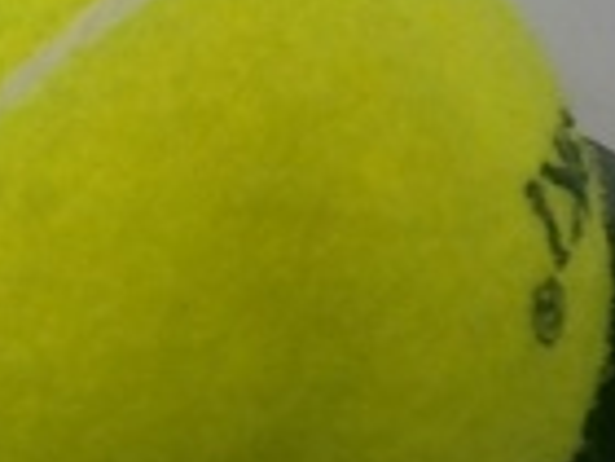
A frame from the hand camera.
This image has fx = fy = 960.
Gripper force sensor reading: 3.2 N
If I'm looking through this camera, how far away is pixel <538, 169> in centimetres? A rough figure will do.
approximately 7 cm
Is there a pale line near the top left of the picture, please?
Yes, there is.
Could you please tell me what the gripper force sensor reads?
It reads 3.2 N.
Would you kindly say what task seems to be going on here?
Possibly approaching or handling a tennis ball.
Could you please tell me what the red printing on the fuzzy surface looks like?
The printing is dark, not red.
